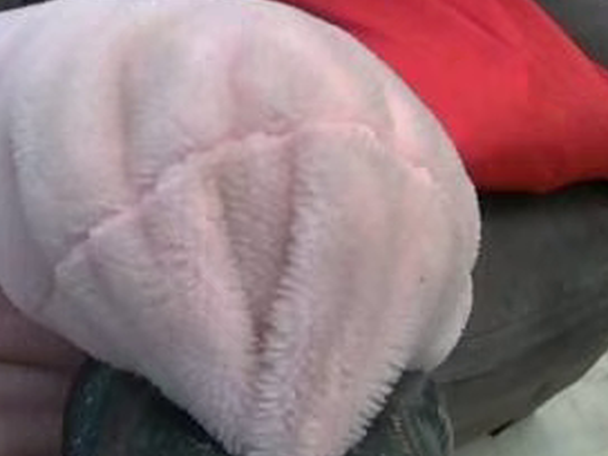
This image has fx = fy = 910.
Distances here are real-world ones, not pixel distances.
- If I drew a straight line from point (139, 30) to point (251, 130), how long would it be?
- 1.9 centimeters
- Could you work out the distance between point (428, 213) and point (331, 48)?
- 2.0 centimeters
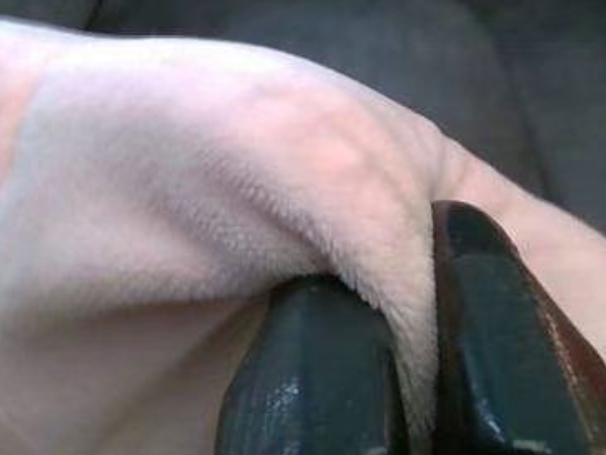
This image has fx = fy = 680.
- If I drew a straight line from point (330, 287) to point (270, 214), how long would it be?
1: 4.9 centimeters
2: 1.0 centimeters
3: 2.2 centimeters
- 2: 1.0 centimeters
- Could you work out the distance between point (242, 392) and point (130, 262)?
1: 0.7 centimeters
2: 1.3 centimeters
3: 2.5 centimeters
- 3: 2.5 centimeters
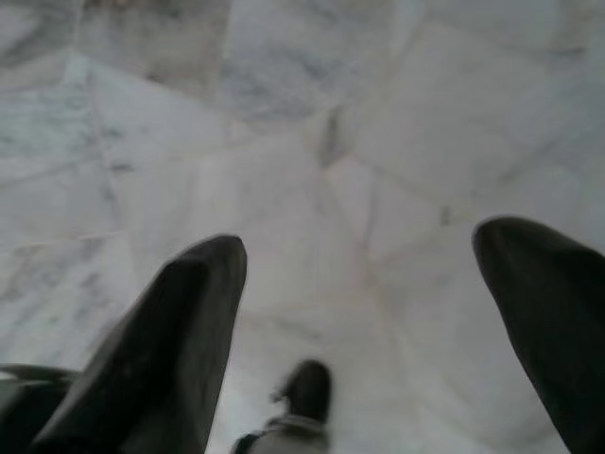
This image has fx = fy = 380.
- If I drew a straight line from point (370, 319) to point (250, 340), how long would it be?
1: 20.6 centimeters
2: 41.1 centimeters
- 1: 20.6 centimeters
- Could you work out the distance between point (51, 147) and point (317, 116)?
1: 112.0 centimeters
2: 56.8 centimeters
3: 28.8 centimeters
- 2: 56.8 centimeters
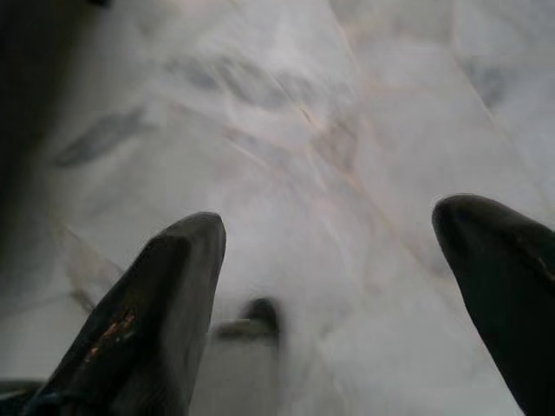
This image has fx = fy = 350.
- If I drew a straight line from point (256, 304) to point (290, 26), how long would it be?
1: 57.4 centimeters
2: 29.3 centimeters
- 1: 57.4 centimeters
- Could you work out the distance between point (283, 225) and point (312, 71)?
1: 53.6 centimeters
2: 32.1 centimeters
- 2: 32.1 centimeters
